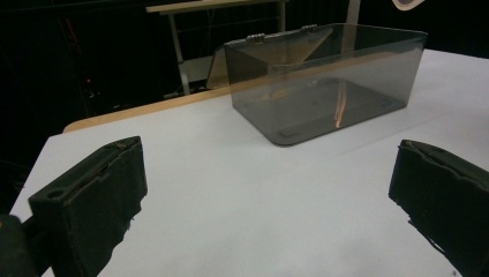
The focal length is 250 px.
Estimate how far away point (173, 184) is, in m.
0.263
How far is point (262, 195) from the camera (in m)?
0.237
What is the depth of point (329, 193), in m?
0.232
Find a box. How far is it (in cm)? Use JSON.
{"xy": [320, 77], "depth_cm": 27.4}
